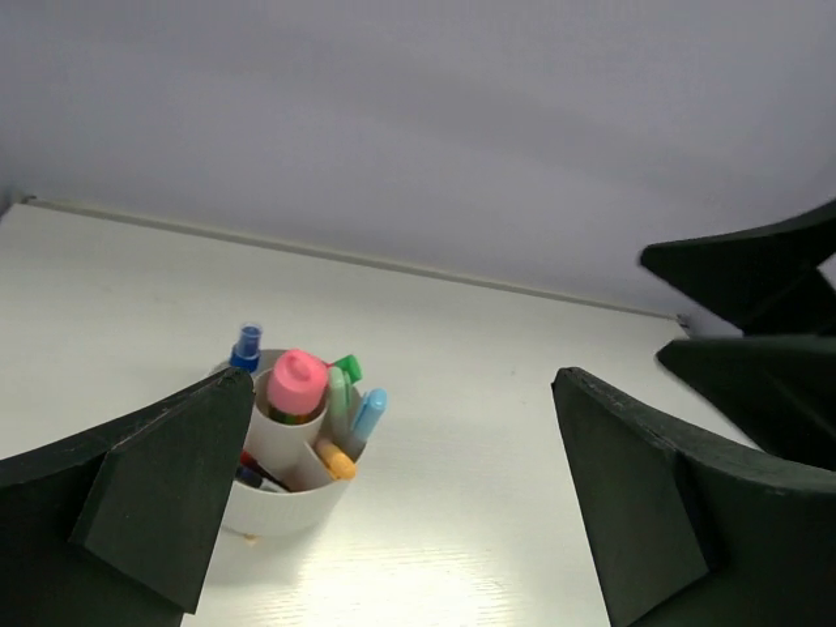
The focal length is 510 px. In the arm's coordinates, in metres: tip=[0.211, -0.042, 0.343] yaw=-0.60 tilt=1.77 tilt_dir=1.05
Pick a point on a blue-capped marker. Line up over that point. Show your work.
Blue-capped marker: at (244, 355)
Where the gripper would land: below the image
Gap right in the image ~ -0.069 m
Gap up in the image ~ 0.190 m
Image right, in the arm's axes = (cos(yaw), sin(yaw)) = (cos(-0.60), sin(-0.60)) = (0.825, -0.565)
Image up, in the arm's axes = (-sin(yaw), cos(yaw)) = (0.565, 0.825)
Move = gap right * image right + gap up * image up = -0.069 * (0.825, -0.565) + 0.190 * (0.565, 0.825) = (0.050, 0.196) m
Goal = tip + move = (0.211, -0.042) + (0.050, 0.196) = (0.261, 0.154) m
Length of the move = sqrt(0.050**2 + 0.196**2) = 0.202 m
Lined up already (within 0.02 m)? 0.202 >= 0.02, so no
